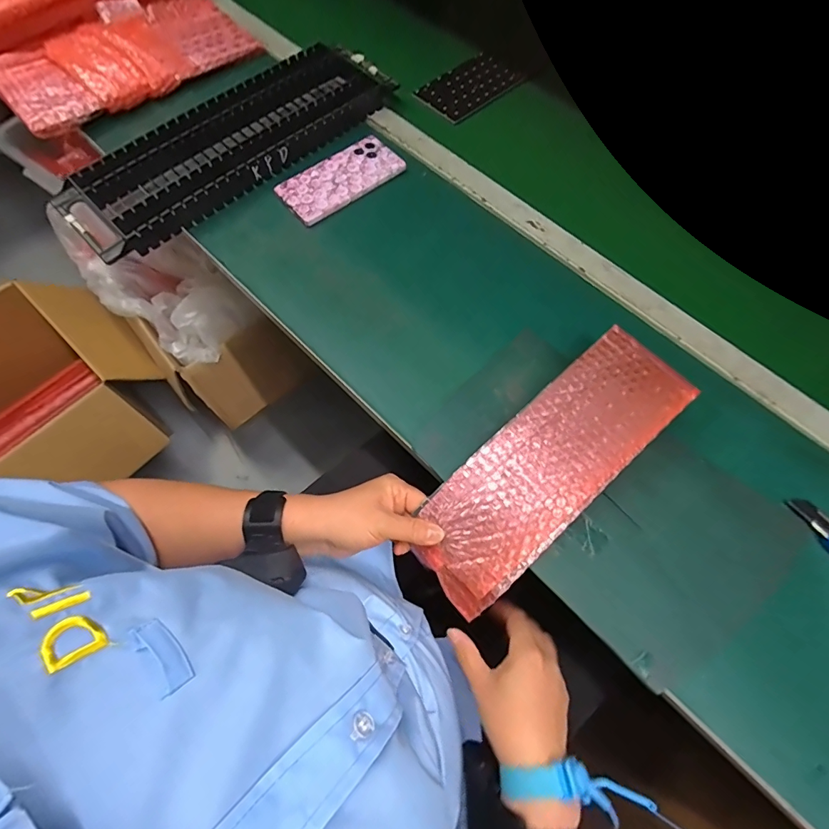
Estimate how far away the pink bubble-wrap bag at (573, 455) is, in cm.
40.4
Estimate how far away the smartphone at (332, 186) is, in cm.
55.5
